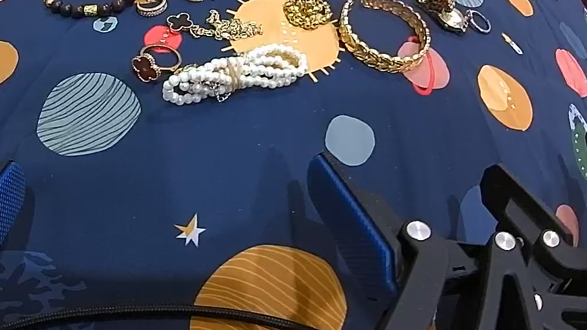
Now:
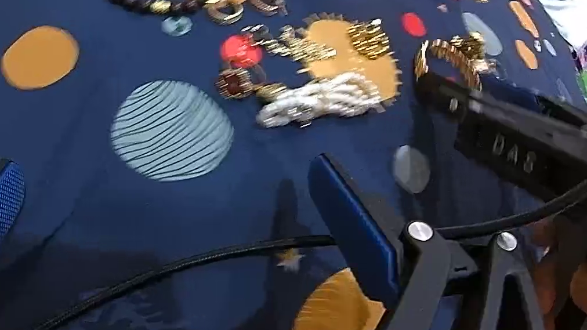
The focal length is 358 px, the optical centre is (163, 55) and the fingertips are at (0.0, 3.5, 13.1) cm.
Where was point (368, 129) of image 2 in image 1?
[294, 99]
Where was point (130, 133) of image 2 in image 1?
[50, 120]
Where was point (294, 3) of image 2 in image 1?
out of view
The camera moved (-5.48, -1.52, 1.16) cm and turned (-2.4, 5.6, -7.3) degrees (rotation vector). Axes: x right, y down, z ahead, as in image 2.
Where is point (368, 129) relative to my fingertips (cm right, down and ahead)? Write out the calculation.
Match in image 1: (294, 99)
Lens distortion: too large to triangulate
Depth ≈ 14.6 cm
Right of the camera ≈ 9.6 cm
Down from the camera ≈ 3.5 cm
From the fingertips = (right, down, depth) - fingertips = (9.6, 3.5, 14.6) - (0.0, 3.5, 13.1) = (9.6, 0.0, 1.5) cm
Between the fingers? no
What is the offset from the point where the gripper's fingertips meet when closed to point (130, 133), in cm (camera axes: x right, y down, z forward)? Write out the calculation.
Match in image 1: (50, 120)
Lens distortion: small
Corrected for the turn = (50, 120) rotated by (2.4, -5.6, 7.3) degrees = (4, 89)
Shift in x = 4 - 130 = -126 px
Pixels from centre = 4 - 163 = -159 px
Depth = (focal length × move right - pixels from centre × move ahead) / shift = (358 × (-5.48) - (-159) × 1.16) / (-126) = (-1961.84 - (-184.44)) / (-126) = -1777.4 / (-126) = 14.1 cm
Right of the camera = (x - centre x) × depth / focal length = (130 - 163) × 14.1 / 358 = -1.3 cm
Down from the camera = (y - centre y) × depth / focal length = (133 - 55) × 14.1 / 358 = 3.1 cm
From the fingertips = (right, down, depth) - fingertips = (-1.3, 3.1, 14.1) - (0.0, 3.5, 13.1) = (-1.3, -0.4, 1.0) cm
Between the fingers? maybe
